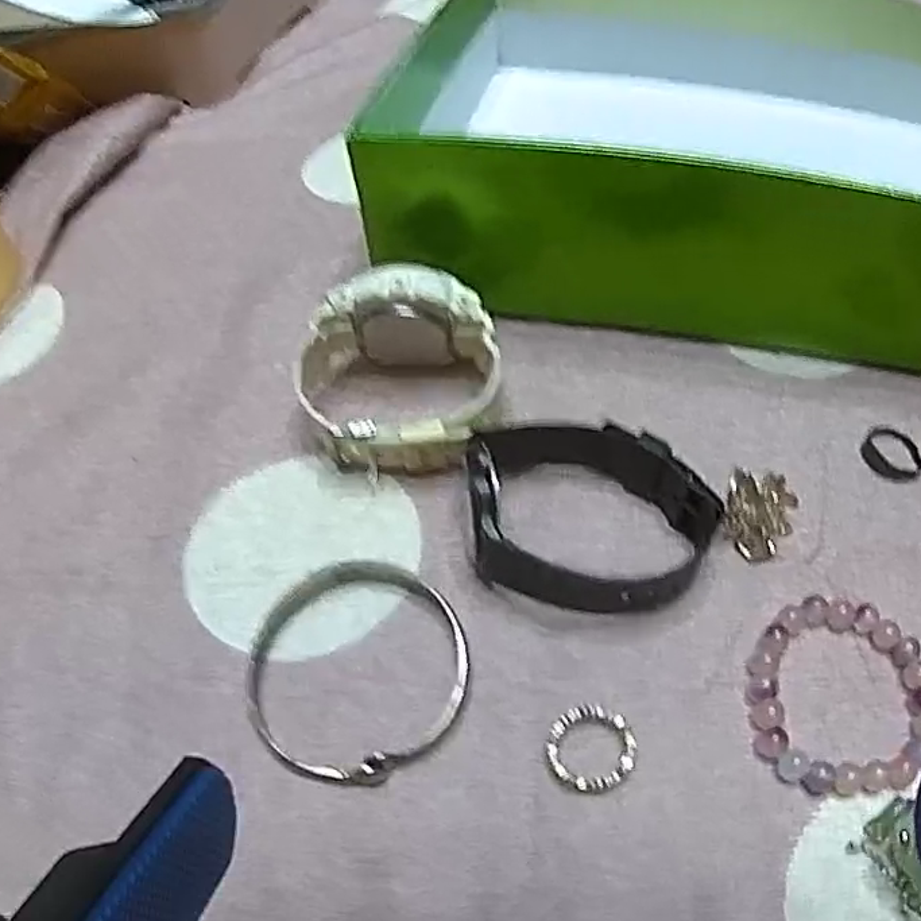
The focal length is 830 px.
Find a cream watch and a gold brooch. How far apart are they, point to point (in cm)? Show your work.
Cream watch: pixel (399, 367), depth ≈ 27.4 cm
Gold brooch: pixel (761, 509), depth ≈ 23.1 cm
Offset across the image ≈ 12.2 cm
Depth offset = 27.4 - 23.1 = 4.3 cm
Distance = sqrt(offset across the image^2 + depth offset^2) = sqrt(12.2^2 + 4.3^2) = 12.9 cm
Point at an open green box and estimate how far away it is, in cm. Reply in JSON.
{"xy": [747, 252], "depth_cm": 24.8}
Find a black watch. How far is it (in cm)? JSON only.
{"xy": [585, 522], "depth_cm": 24.2}
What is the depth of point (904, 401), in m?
0.273
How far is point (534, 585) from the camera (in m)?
0.216
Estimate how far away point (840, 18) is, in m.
0.345
